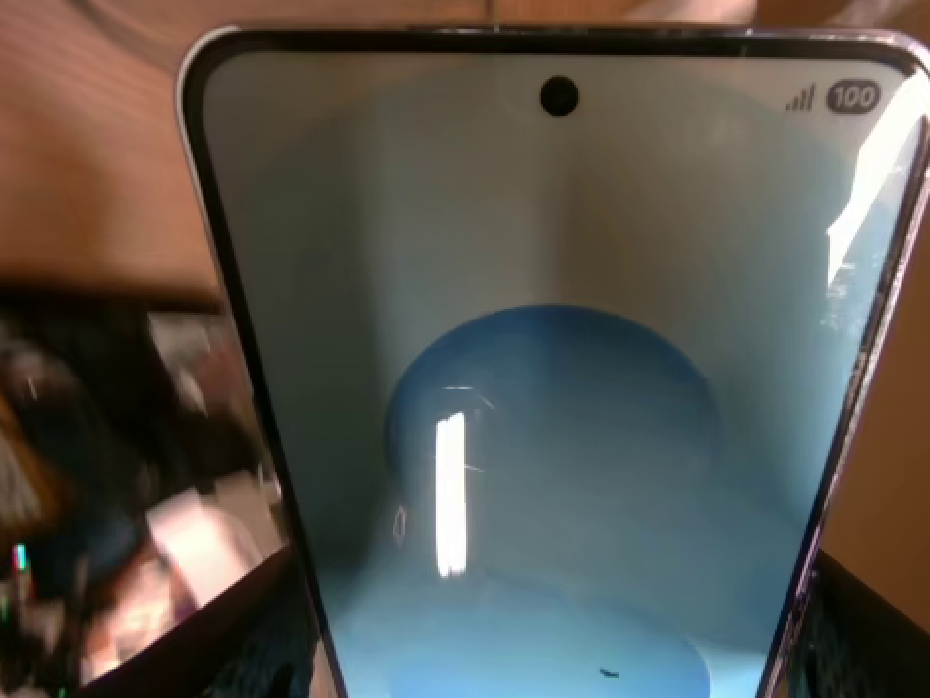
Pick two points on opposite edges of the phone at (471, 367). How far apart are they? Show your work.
True span ≈ 7.2 cm
Endpoints: (248, 367), (871, 367)
Apparent span = 871 − 248 = 623 px
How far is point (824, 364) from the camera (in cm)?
7.2
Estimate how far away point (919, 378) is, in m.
0.859
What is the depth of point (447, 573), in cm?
8.8
